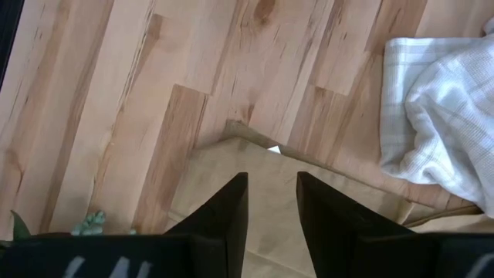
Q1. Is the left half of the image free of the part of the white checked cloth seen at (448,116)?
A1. yes

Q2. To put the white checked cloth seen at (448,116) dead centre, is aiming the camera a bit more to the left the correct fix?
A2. no

